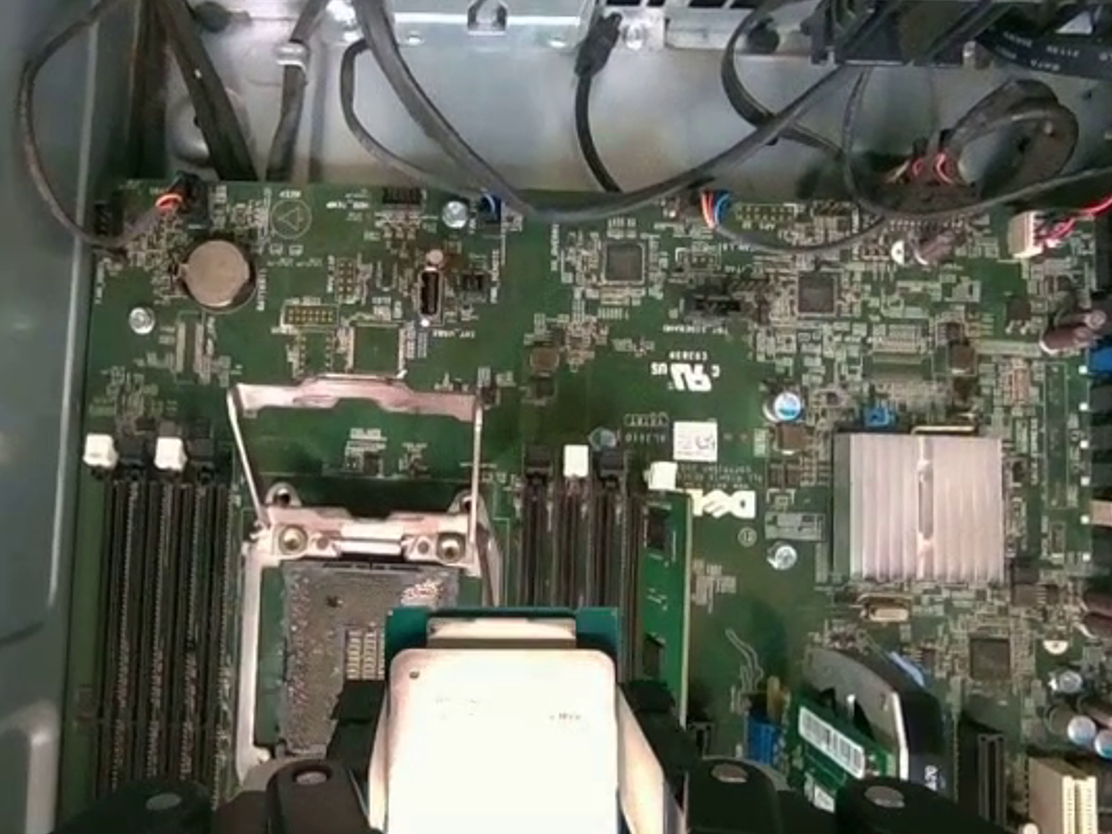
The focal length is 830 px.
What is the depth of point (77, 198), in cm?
24.5
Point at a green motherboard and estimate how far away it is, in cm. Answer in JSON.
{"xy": [670, 383], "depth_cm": 24.7}
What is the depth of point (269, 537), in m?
0.242
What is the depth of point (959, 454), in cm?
23.4
